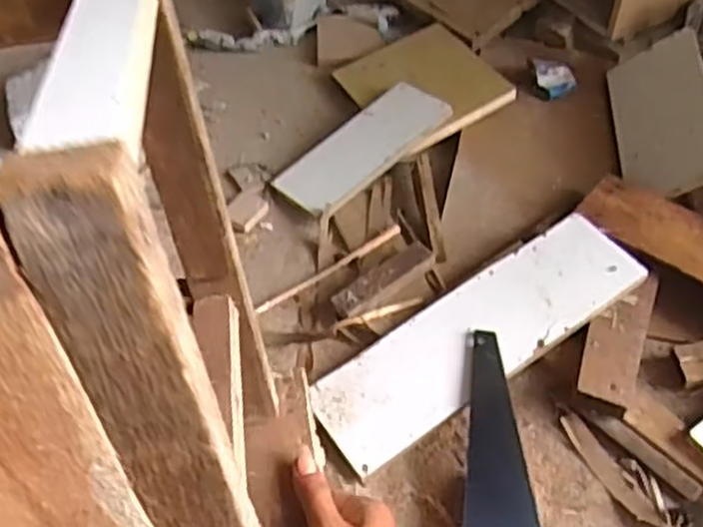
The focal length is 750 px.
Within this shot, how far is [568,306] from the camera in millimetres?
856

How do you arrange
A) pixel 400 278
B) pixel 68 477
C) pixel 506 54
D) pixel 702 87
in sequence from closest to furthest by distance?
pixel 68 477 < pixel 400 278 < pixel 702 87 < pixel 506 54

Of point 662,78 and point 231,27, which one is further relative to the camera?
point 231,27

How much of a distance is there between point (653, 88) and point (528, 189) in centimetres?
24.9

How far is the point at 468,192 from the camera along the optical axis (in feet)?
3.357

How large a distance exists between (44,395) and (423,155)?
2.837ft

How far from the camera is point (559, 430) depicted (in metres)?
0.815

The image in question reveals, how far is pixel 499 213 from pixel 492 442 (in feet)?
1.124

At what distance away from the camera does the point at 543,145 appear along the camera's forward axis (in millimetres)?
1067

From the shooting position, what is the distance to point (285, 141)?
3.701 ft

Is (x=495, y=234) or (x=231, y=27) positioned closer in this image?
(x=495, y=234)

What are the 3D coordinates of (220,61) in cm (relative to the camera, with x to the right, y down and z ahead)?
(-21.8, -33.6, 125.0)

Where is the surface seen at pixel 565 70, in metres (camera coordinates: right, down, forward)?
(0.326, -0.294, 1.146)

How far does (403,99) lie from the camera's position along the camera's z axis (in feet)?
3.600

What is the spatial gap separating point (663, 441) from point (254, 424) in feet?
1.528

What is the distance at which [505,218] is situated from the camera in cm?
99.0

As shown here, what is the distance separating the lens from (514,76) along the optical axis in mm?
1197

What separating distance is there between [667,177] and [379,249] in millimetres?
395

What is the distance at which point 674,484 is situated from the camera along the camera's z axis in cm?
76.9

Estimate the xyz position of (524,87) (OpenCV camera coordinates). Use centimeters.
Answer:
(27.1, -27.5, 117.5)

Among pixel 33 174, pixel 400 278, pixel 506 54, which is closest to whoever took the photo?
pixel 33 174

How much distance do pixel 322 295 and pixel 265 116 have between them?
0.361 m

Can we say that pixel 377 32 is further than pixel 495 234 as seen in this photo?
Yes
